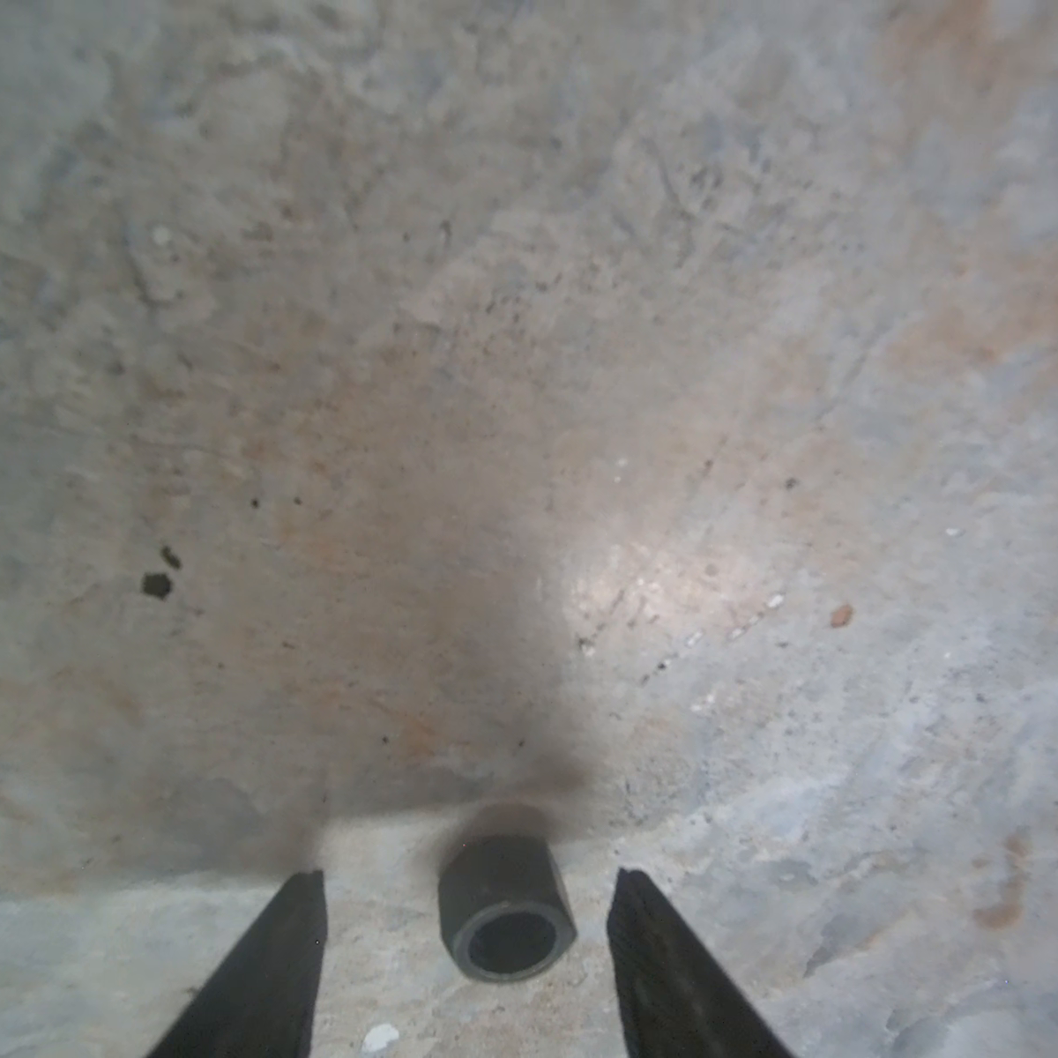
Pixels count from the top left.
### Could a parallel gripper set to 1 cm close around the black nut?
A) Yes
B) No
B

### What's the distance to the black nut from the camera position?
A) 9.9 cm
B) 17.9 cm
A

